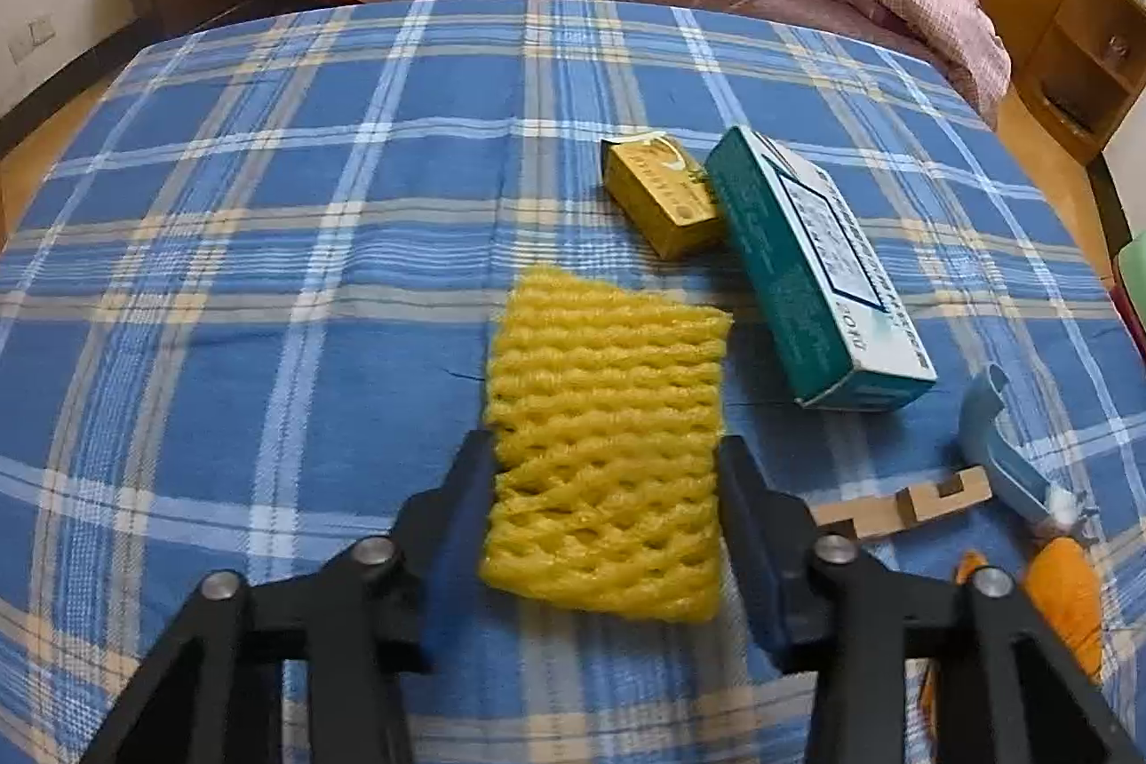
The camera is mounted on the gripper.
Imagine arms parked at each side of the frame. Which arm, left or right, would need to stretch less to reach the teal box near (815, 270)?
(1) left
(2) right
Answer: (2) right
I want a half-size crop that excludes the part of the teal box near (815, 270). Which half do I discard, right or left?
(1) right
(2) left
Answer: (1) right
